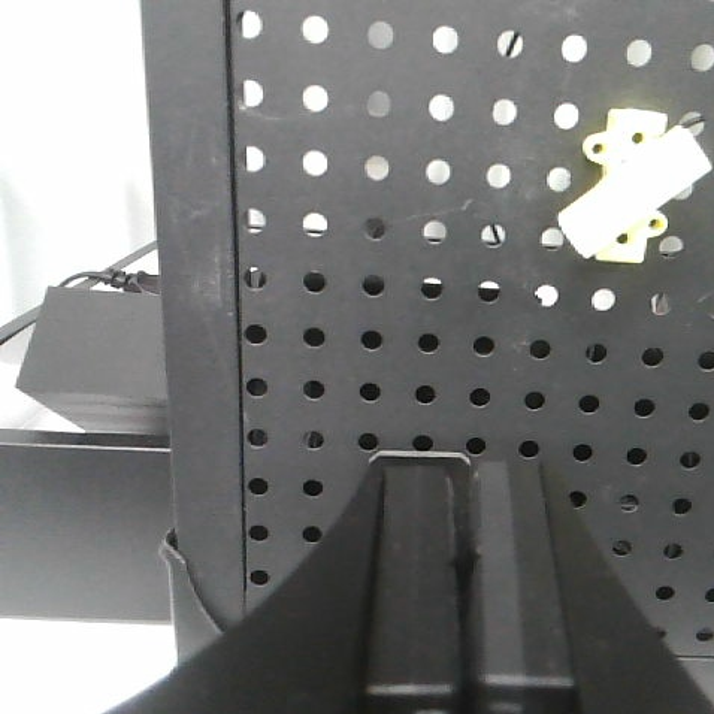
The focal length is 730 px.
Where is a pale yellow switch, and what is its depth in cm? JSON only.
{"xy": [631, 191], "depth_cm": 17.3}
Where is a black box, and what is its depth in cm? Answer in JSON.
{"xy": [88, 360], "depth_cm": 24.9}
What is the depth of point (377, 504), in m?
0.100
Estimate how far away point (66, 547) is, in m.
0.253
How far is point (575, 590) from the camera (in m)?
0.082
